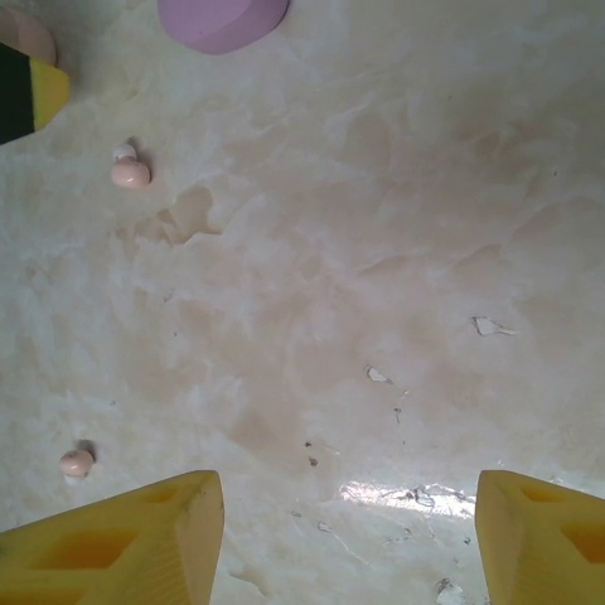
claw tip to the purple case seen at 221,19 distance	0.199 m
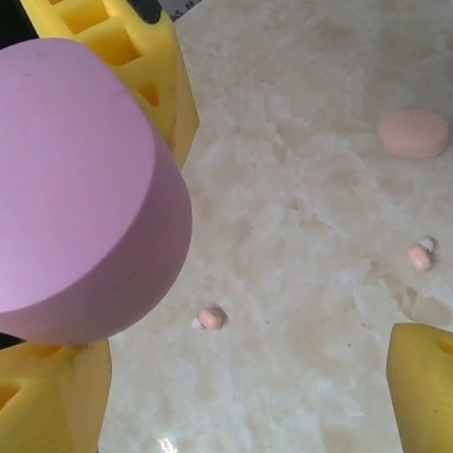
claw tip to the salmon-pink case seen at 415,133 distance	0.373 m
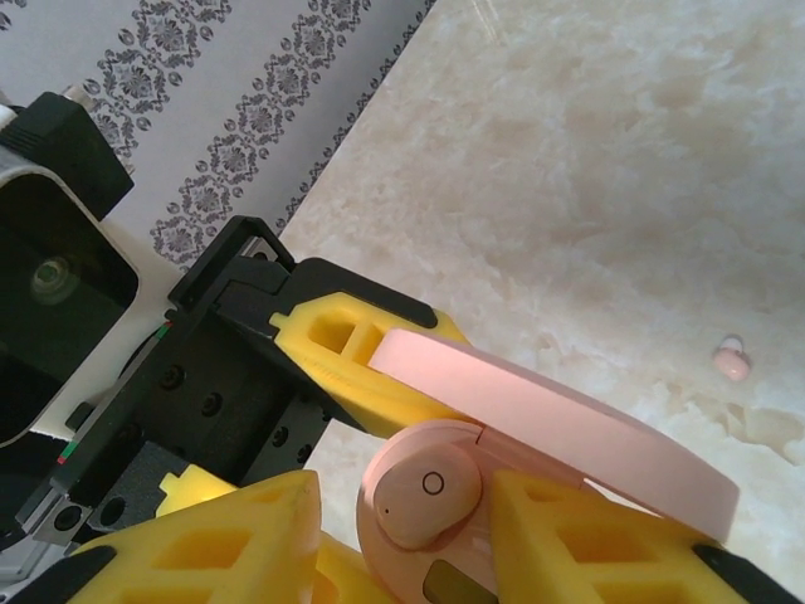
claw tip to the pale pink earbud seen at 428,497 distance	0.004 m
